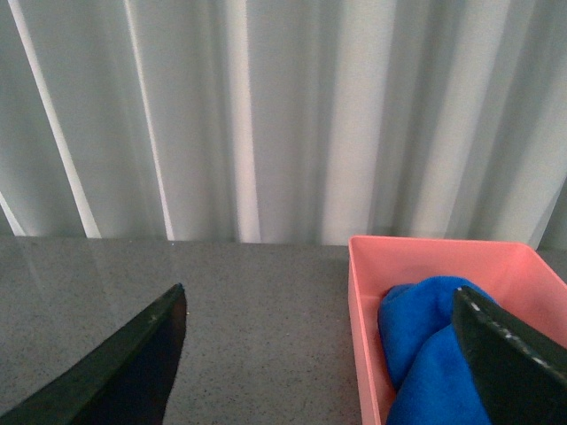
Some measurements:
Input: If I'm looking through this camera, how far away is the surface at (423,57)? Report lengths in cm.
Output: 51.1 cm from the camera.
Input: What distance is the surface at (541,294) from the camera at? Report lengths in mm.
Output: Its depth is about 431 mm.
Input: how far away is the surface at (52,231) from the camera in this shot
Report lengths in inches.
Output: 27.6 in.
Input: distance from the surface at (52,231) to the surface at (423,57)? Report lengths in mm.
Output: About 742 mm apart.
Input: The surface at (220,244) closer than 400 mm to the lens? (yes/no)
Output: no
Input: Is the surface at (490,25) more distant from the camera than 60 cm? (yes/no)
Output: no
